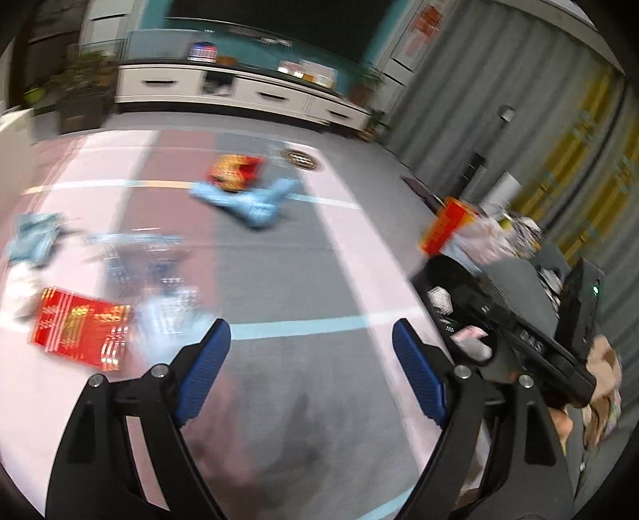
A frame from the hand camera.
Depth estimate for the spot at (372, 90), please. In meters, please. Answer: 1.928
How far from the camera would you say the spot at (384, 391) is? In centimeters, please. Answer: 21.6
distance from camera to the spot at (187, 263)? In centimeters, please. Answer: 22.7
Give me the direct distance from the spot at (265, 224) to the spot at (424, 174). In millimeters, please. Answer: 2357
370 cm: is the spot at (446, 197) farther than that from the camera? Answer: No.
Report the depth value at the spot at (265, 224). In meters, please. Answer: 0.297
